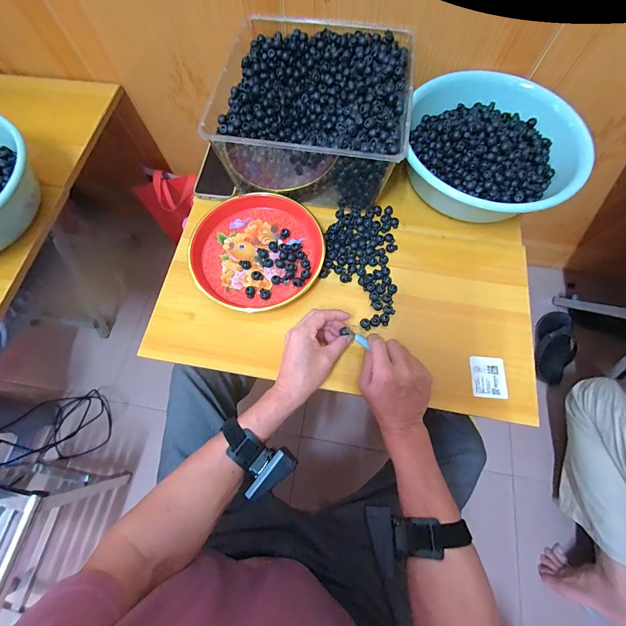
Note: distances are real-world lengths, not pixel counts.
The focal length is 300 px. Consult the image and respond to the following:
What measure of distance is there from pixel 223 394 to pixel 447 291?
45.5 centimetres

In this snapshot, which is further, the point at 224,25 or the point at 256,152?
the point at 224,25

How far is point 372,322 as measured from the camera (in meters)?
0.469

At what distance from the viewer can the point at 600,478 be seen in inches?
25.69

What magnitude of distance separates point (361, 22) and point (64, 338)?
1.065 m

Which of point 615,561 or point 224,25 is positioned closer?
point 224,25

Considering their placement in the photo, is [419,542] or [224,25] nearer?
[419,542]

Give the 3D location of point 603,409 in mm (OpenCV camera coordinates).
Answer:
(623, 207, 659)

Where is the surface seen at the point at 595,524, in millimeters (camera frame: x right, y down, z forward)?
(601, 449, 656)

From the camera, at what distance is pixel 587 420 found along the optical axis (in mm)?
683

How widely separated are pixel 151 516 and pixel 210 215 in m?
0.422

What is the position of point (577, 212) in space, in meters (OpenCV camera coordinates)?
(0.662, -0.253, 0.764)

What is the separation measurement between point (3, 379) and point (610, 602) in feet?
4.980

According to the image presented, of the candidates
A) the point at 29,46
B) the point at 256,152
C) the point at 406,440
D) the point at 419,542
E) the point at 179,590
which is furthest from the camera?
the point at 29,46

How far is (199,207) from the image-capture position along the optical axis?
1.719ft

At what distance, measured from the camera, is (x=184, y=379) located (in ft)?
1.874

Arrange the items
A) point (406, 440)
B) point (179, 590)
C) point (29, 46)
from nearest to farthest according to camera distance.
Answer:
point (179, 590) → point (406, 440) → point (29, 46)

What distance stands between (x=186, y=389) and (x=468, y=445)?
514mm

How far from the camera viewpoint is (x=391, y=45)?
468 millimetres

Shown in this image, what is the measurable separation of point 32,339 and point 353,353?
937 mm

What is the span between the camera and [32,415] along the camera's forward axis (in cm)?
74.7

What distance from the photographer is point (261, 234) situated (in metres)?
0.522

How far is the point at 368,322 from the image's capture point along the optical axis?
1.535ft
